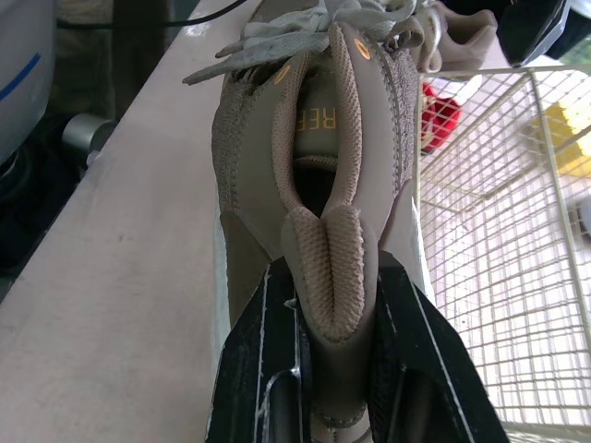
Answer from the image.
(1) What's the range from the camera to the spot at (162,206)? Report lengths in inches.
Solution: 12.7 in
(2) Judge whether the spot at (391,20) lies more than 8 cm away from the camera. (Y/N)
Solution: Y
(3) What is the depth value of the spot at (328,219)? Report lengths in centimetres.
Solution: 7.3 cm
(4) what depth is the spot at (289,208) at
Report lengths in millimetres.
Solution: 92 mm
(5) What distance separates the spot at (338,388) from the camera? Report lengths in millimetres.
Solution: 67 mm
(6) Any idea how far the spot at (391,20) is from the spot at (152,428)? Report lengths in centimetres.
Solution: 28.1 cm
